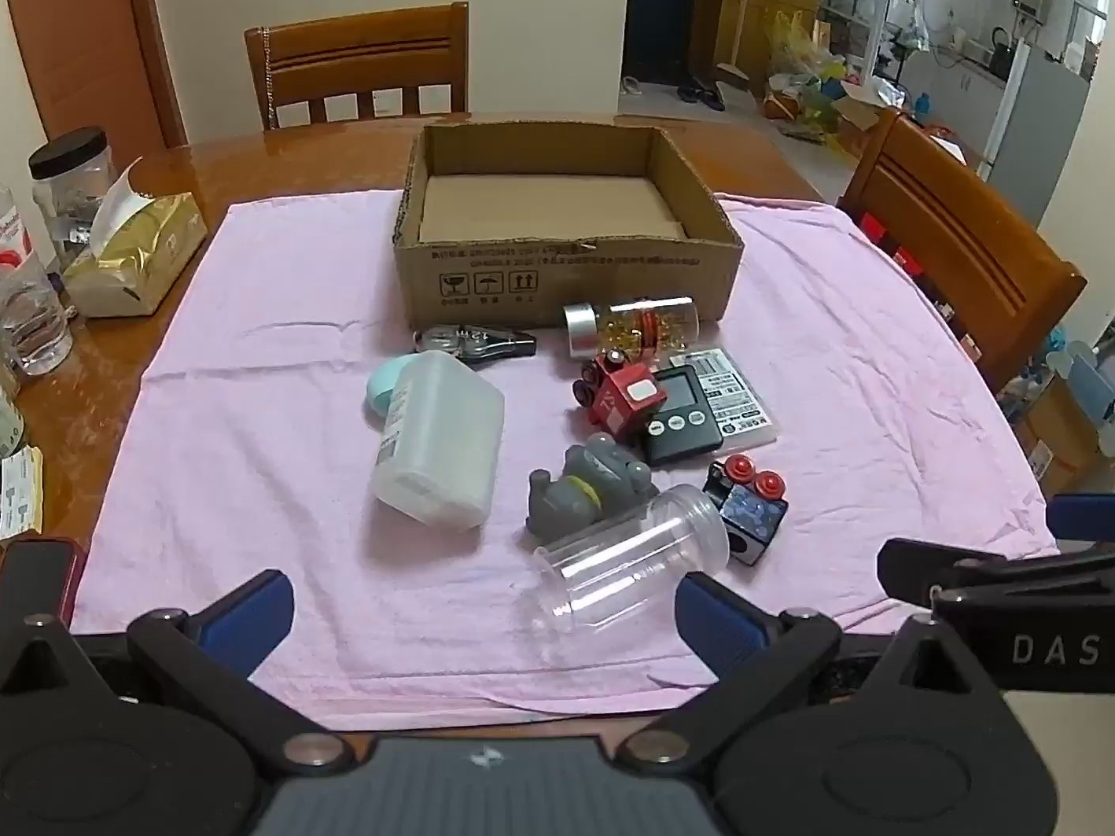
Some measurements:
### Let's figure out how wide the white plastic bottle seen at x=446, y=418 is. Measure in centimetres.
Roughly 6.4 cm.

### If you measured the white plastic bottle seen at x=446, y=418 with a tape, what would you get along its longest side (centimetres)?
9.2 cm or so.

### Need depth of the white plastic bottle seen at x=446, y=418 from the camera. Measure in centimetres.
Maybe 30.8 cm.

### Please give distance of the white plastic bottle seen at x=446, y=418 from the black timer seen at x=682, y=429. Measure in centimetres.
approx 14.9 cm

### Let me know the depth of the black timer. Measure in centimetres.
Depth: 35.0 cm.

